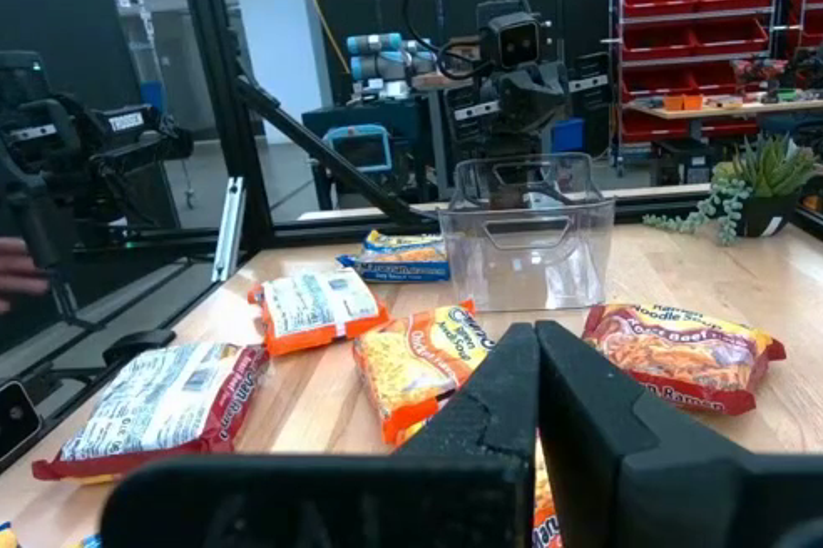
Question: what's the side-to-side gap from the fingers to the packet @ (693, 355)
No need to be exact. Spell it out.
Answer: right one hundred thirty-two millimetres

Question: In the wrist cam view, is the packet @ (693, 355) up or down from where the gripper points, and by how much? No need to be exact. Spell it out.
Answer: down one hundred thirty-six millimetres

